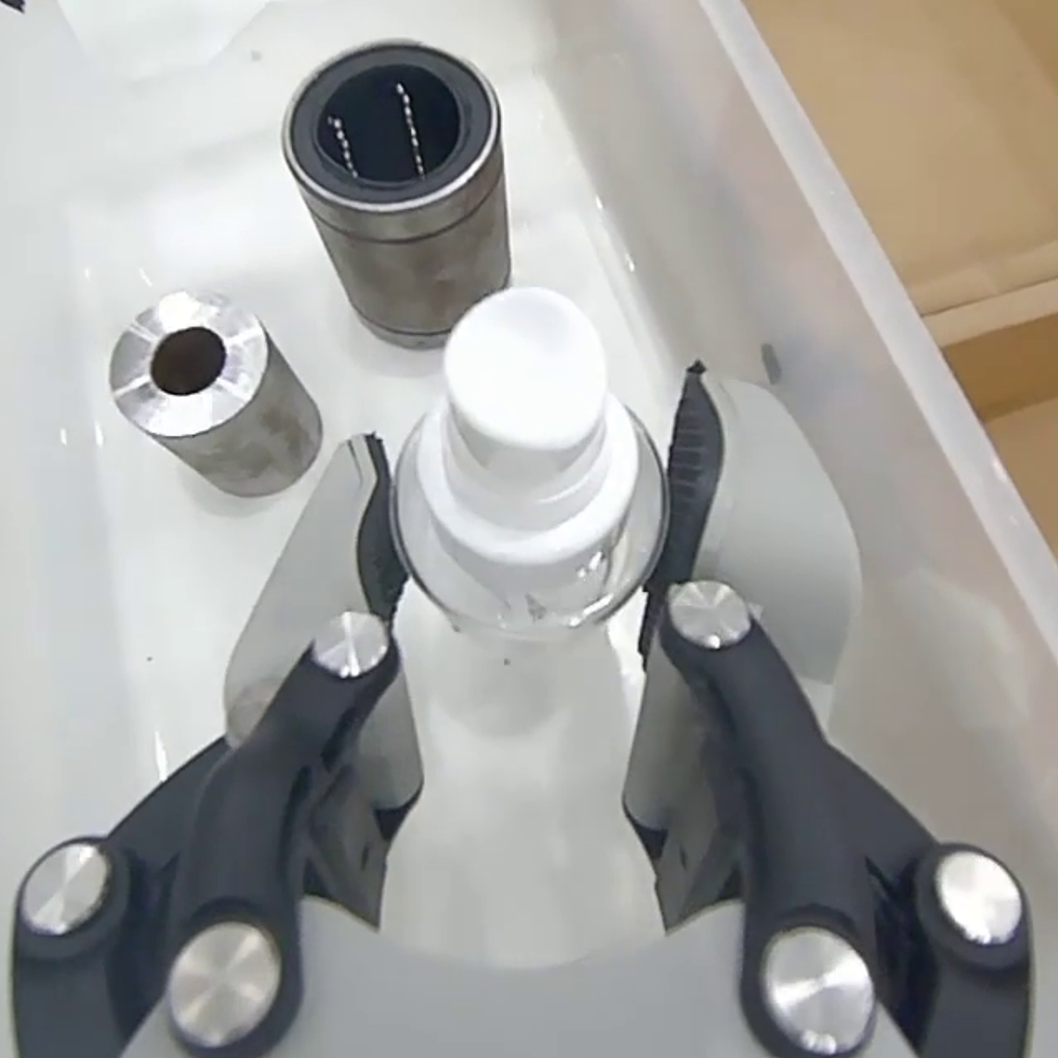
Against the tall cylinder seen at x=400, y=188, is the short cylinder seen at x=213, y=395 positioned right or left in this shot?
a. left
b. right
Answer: a. left
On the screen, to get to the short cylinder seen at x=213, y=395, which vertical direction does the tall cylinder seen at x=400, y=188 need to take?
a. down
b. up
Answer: a. down
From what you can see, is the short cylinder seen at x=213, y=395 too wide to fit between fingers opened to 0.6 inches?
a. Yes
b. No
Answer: a. Yes
